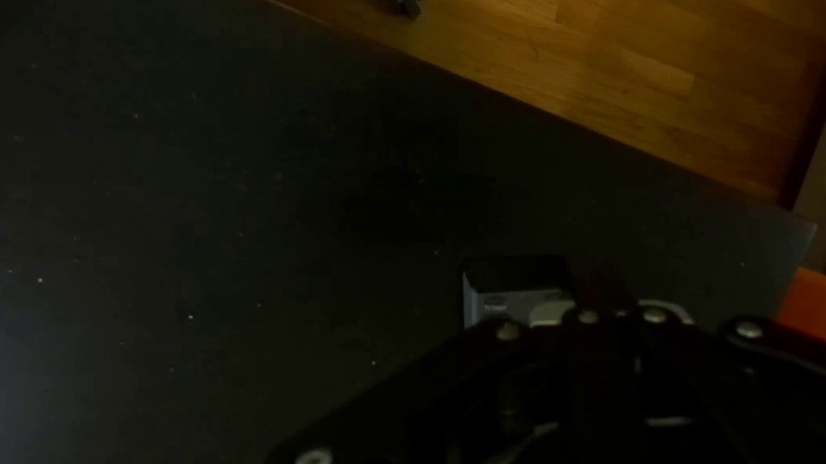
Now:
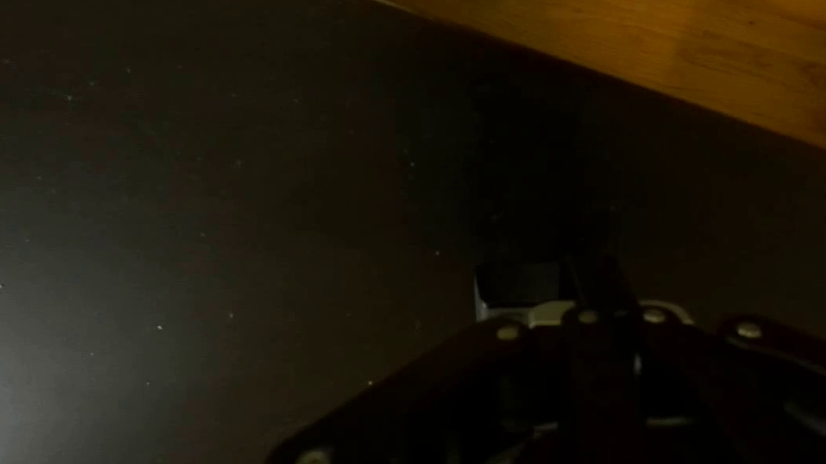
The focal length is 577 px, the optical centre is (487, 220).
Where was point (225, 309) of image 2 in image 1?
[251, 301]
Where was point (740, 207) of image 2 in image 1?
[656, 220]
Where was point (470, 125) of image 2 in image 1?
[467, 153]
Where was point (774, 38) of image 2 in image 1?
[644, 105]
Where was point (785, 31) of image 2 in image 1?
[653, 100]
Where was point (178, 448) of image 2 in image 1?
[190, 433]
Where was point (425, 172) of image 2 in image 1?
[430, 188]
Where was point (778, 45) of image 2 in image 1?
[647, 111]
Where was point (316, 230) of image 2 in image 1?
[338, 233]
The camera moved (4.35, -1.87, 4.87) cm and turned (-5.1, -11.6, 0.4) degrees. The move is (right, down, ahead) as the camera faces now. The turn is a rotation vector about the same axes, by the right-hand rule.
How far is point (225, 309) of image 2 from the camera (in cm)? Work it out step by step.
Same point in image 1: (251, 301)
Lens distortion: small
Corrected for the turn = (251, 301) rotated by (5.1, 11.6, -0.4) degrees = (380, 247)
Shift in x = 380 − 225 = 155 px
Pixels from centre = 380 − 487 = -107 px
Depth = (focal length × move right − pixels from centre × move ahead) ÷ shift = (577 × 4.35 − (-107) × 4.87) ÷ 155 = (2509.95 − (-521.09)) ÷ 155 = 3031.04 ÷ 155 = 19.6 cm
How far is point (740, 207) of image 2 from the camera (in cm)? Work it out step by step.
Same point in image 1: (656, 220)
Lens distortion: small
Corrected for the turn = (656, 220) rotated by (5.1, 11.6, -0.4) degrees = (794, 164)
Shift in x = 794 − 740 = 54 px
Pixels from centre = 794 − 487 = 307 px
Depth = (focal length × move right − pixels from centre × move ahead) ÷ shift = (577 × 4.35 − 307 × 4.87) ÷ 54 = (2509.95 − 1495.09) ÷ 54 = 1014.86 ÷ 54 = 18.8 cm
